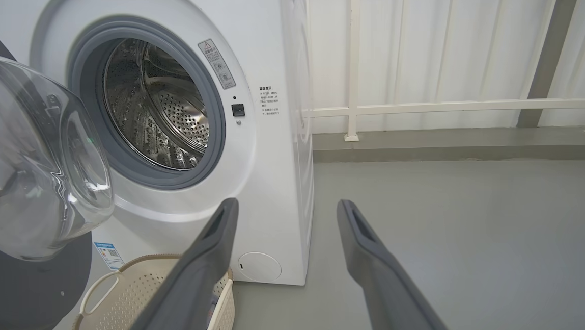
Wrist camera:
Q1. Determine whether the white railing @ x=453, y=106 or pixel x=121, y=239 is closer to the camera.
[A] the white railing @ x=453, y=106
[B] pixel x=121, y=239
A1. B

Q2. How far away from the viewer does pixel x=112, y=282 sit?
[A] 51.7 cm
[B] 88.7 cm
[C] 30.1 cm
A2. A

Q3. The white railing @ x=453, y=106 is how far from pixel x=319, y=98?
[A] 108.1 cm
[B] 55.5 cm
A3. B

Q4. how far is it pixel x=121, y=239 to pixel x=112, y=282
[A] 12.2 cm
[B] 2.5 cm
[C] 26.7 cm
[D] 5.6 cm
A4. A

Q5. Distance of pixel x=342, y=58 from the lens?
[A] 64.5 cm
[B] 105.7 cm
A5. B

Q6. what's the real distance pixel x=82, y=257 to pixel x=211, y=167
[A] 25.7 cm
[B] 48.8 cm
A6. A

Q7. Say the depth of pixel x=211, y=167.
[A] 13.5 cm
[B] 49.7 cm
[C] 25.9 cm
A7. B

